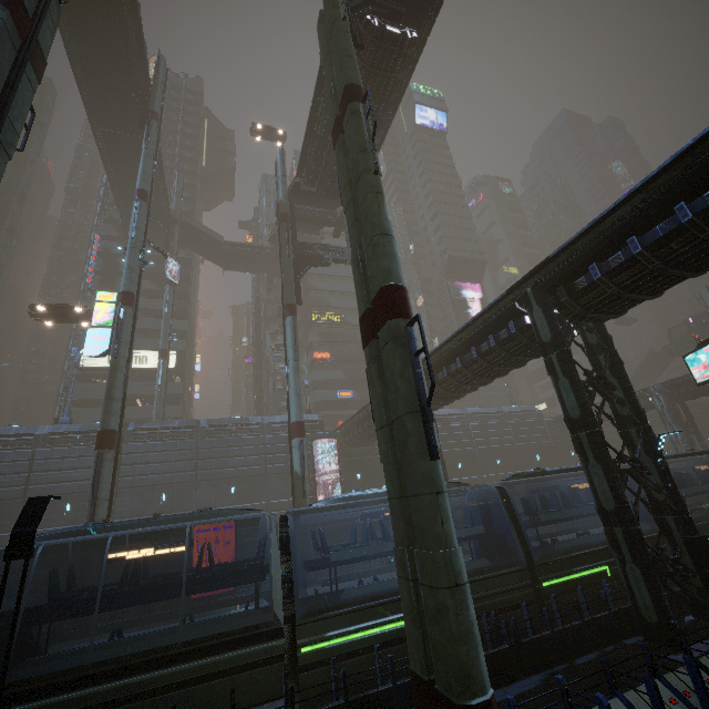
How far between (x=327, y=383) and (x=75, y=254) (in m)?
65.8

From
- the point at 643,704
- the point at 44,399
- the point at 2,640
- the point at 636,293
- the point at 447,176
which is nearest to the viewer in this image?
the point at 643,704

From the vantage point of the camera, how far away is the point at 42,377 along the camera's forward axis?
6406cm

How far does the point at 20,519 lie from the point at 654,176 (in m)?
16.9

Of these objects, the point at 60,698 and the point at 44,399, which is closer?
the point at 60,698

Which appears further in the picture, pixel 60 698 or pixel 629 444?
pixel 629 444

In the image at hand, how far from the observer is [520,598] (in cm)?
1164

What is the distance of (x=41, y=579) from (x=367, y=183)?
113 ft

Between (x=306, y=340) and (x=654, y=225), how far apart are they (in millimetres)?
46397

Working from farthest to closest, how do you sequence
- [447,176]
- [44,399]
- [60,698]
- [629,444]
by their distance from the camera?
[447,176], [44,399], [629,444], [60,698]

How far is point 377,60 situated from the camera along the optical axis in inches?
803

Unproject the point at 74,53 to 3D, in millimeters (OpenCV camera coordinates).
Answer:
(-22833, -24552, 28938)

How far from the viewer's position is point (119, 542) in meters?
27.7

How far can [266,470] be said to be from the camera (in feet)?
110

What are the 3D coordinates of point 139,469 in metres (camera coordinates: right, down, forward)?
(-18.29, 9.73, 30.09)

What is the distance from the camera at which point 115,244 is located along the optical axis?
163ft

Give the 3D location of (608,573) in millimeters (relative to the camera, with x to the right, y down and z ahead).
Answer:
(9402, 8091, 13109)

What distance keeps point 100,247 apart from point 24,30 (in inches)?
1831

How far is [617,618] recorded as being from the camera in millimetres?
10945

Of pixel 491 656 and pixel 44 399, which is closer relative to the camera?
pixel 491 656

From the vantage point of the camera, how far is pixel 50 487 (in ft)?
90.9

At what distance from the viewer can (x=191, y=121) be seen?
209 ft

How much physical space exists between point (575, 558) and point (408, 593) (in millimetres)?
8477
